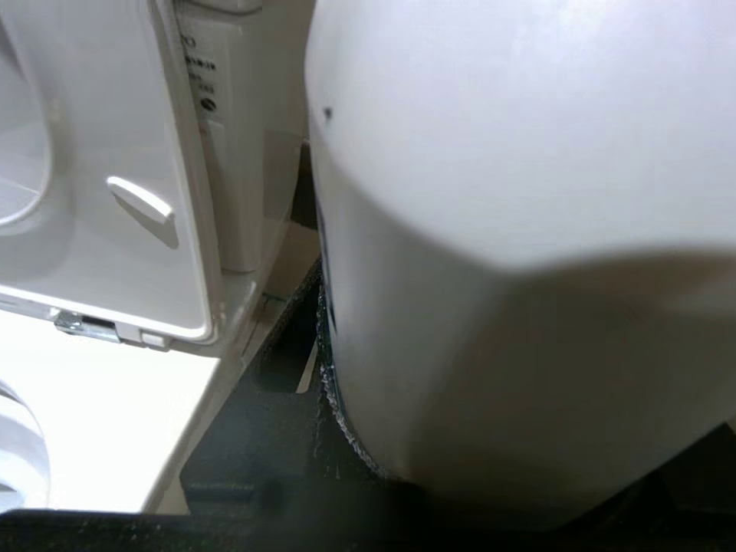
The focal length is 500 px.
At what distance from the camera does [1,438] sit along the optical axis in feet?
1.679

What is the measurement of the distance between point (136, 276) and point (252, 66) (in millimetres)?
198

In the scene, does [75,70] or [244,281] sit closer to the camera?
[75,70]

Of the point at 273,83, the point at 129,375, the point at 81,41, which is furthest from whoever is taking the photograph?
the point at 129,375

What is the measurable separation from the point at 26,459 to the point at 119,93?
1.334 ft

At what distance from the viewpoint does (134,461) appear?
0.438 metres

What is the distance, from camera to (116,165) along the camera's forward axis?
0.339m

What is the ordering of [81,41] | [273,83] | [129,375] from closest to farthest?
[81,41] < [273,83] < [129,375]

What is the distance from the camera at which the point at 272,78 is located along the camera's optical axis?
0.365 m

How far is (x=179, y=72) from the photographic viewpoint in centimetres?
30.2

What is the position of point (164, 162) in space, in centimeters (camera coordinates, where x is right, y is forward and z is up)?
(-13.2, 33.3, 7.4)

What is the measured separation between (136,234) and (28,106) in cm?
10.1

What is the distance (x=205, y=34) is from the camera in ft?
0.963

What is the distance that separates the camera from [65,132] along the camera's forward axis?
12.86 inches

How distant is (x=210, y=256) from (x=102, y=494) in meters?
0.219

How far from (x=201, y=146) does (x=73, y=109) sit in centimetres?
7.4

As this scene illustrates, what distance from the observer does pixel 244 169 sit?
1.295 feet

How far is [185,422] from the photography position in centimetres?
45.9

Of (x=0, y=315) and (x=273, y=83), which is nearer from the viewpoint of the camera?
(x=273, y=83)

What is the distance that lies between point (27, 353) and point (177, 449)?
16.4cm

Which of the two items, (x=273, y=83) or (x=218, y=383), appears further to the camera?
(x=218, y=383)

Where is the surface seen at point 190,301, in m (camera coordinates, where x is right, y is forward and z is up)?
(-0.147, 0.424, -0.021)

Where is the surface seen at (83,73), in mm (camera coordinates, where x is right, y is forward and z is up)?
(-164, 298, 116)
